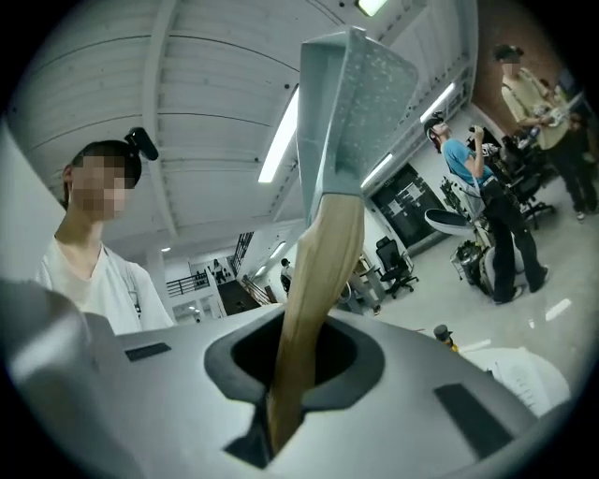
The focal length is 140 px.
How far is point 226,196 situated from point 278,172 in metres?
0.938

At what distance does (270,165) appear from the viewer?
58.46 inches

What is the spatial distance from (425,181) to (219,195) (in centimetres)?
533.8

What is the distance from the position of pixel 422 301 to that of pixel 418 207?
11.416ft

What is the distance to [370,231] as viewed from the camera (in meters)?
3.331

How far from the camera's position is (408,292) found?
2.035 m

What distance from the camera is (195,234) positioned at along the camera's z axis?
7.192 ft

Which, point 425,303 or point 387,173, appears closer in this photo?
point 425,303

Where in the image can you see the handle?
[318,272]

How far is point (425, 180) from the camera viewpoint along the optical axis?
3.278 meters

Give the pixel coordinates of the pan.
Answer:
(352, 102)

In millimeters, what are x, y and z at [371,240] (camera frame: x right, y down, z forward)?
(1674, 91, 3118)

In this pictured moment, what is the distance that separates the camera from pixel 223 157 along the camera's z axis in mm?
1516

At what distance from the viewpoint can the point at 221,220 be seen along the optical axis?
8.329ft

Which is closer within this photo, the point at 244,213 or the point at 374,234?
the point at 244,213

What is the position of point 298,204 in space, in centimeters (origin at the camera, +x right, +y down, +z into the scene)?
(-4.0, -78.1, 332.7)

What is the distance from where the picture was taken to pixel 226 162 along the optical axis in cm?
160.2

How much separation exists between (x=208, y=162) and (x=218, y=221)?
1309 mm

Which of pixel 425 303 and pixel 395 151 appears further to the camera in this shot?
pixel 395 151
